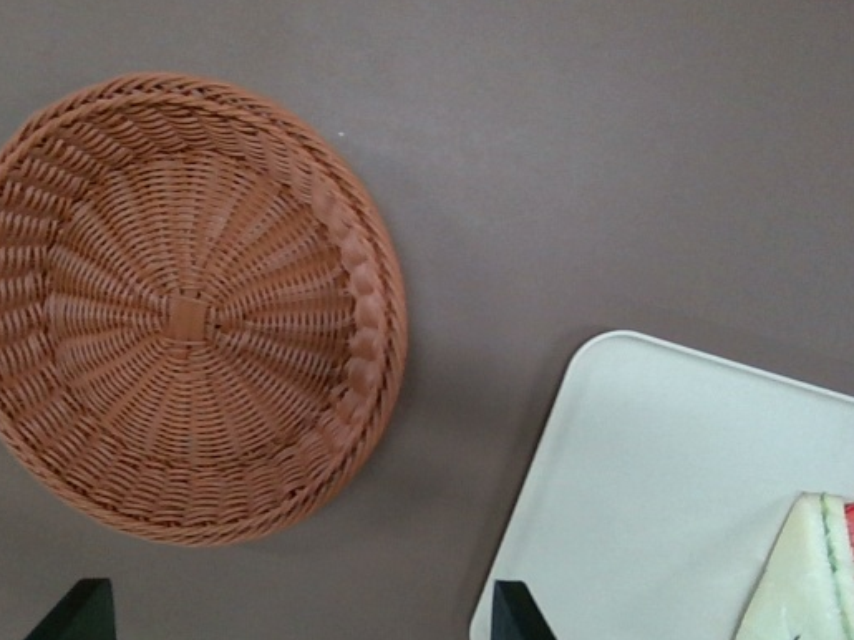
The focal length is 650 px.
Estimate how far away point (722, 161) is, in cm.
39.3
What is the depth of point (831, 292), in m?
0.40
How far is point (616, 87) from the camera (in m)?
0.39
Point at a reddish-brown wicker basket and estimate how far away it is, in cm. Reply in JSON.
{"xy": [179, 284], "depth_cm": 43.2}
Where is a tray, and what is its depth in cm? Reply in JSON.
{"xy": [677, 453], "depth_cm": 43.4}
